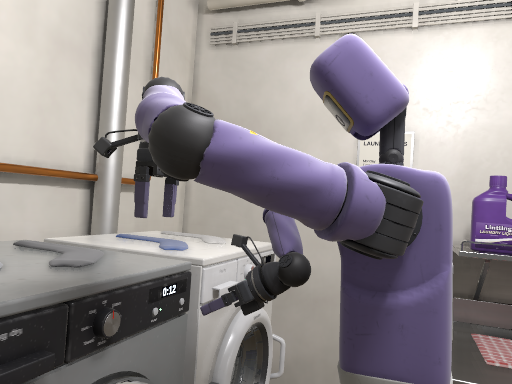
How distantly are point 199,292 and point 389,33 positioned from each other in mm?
1518

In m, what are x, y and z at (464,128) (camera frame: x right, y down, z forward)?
(0.906, -0.276, 1.762)

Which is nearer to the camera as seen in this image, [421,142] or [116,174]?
[116,174]

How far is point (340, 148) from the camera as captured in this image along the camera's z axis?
195.4cm

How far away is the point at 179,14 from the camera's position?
211.4 cm

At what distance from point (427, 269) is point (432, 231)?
0.05 m

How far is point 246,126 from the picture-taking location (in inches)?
84.24

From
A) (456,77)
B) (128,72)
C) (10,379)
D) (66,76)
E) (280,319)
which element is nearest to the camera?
(10,379)

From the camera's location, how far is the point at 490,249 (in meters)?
1.48

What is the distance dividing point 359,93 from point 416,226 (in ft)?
0.69

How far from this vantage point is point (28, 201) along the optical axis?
1.35 m

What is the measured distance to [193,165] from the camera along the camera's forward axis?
1.396 ft

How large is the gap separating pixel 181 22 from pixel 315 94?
809 mm

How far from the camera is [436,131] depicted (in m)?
1.80

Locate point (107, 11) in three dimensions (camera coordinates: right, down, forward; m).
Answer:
(-0.599, -0.728, 1.635)

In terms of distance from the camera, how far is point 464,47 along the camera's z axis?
1.78 meters

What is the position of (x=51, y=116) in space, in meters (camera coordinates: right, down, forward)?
(-0.712, -0.263, 1.413)

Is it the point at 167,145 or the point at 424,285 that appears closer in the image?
the point at 167,145

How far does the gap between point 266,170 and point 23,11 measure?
1.27 m

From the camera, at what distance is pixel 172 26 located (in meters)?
2.06

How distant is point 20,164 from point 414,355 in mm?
1282

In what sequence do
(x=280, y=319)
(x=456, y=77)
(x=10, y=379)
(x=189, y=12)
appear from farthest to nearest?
1. (x=189, y=12)
2. (x=280, y=319)
3. (x=456, y=77)
4. (x=10, y=379)

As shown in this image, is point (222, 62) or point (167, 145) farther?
point (222, 62)
